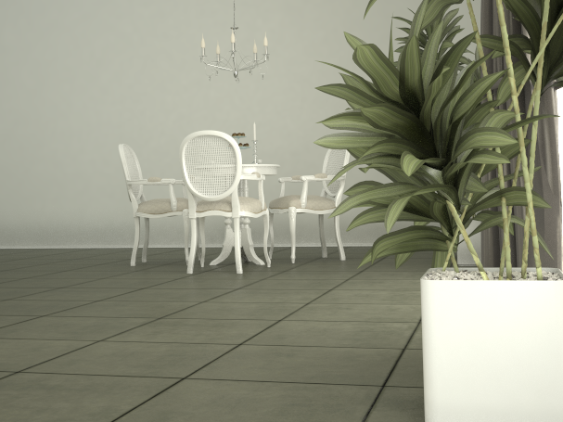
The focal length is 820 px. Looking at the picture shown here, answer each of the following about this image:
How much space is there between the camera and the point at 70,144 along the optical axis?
9904mm

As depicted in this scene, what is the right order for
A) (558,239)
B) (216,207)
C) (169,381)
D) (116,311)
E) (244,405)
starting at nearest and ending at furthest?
(244,405) → (169,381) → (558,239) → (116,311) → (216,207)

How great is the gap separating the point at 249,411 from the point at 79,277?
4.10 meters

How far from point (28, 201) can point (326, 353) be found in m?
7.89

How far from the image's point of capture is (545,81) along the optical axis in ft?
7.03

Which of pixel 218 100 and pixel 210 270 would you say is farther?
pixel 218 100

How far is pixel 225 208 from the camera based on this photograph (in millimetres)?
6119

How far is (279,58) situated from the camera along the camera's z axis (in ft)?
30.3

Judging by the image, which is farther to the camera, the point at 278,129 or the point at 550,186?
the point at 278,129

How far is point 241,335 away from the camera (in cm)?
335

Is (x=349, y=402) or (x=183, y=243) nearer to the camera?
(x=349, y=402)

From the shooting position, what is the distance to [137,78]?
967 centimetres

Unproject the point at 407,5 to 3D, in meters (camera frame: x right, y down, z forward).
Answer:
(1.38, -2.25, 8.86)

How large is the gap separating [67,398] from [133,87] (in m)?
7.70

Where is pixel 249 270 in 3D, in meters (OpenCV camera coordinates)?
(-0.24, 0.45, 6.33)

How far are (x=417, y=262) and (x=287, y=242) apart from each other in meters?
2.71

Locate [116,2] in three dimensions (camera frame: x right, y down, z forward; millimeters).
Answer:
(-1993, -2517, 9717)

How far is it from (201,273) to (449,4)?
404cm

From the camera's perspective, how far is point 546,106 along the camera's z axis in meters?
2.85

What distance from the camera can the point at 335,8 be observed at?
9054mm

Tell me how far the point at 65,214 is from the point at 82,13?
8.09ft

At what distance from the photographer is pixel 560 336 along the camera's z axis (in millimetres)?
1855

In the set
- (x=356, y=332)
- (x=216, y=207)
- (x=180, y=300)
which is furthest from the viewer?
(x=216, y=207)
